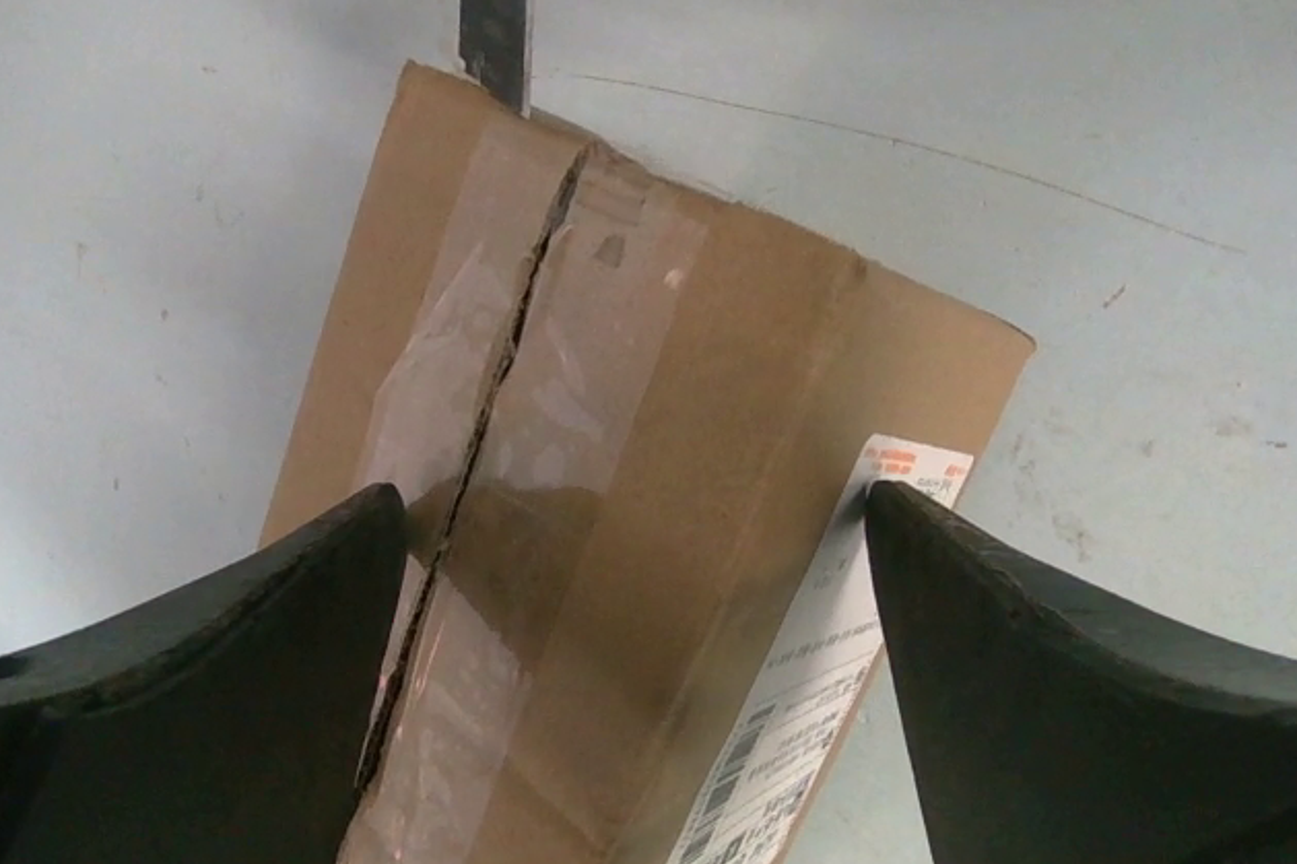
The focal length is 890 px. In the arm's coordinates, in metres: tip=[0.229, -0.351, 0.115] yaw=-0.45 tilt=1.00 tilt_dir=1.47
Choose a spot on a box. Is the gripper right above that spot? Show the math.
Box: pixel (596, 700)
Where the gripper would land: (634, 499)
Gap right in the picture ≈ -0.002 m
Gap up in the picture ≈ -0.031 m
Picture right, in the arm's axes = (cos(yaw), sin(yaw)) = (cos(-0.45), sin(-0.45)) = (0.900, -0.435)
Picture up, in the arm's axes = (-sin(yaw), cos(yaw)) = (0.435, 0.900)
Move = gap right * picture right + gap up * picture up = -0.002 * (0.900, -0.435) + (-0.031) * (0.435, 0.900) = (-0.015, -0.027) m
Goal = tip + move = (0.229, -0.351) + (-0.015, -0.027) = (0.214, -0.378) m
Length of the move = sqrt((-0.015)^2 + (-0.027)^2) = 0.031 m
Lined up (within 0.02 m)? 0.031 >= 0.02, so no
